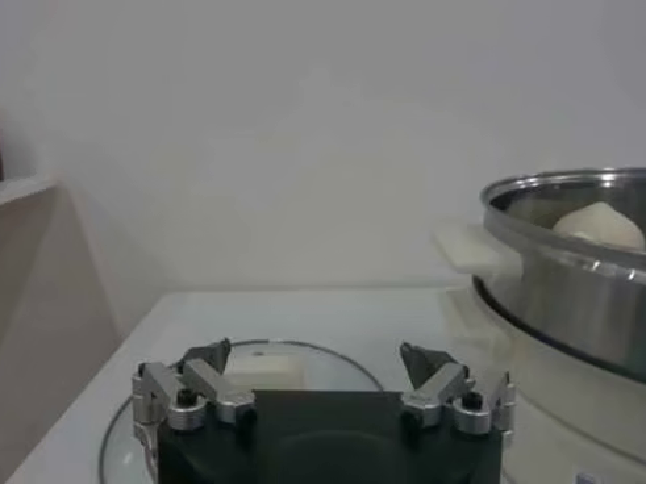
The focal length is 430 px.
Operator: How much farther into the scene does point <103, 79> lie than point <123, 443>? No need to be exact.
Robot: 23 centimetres
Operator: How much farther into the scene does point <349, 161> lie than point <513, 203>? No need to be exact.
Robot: 25 centimetres
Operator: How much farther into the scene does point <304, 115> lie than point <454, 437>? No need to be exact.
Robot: 50 centimetres
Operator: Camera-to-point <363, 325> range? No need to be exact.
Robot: 60 centimetres
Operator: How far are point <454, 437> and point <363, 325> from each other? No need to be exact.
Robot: 47 centimetres
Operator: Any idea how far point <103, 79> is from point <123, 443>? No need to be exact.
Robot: 52 centimetres
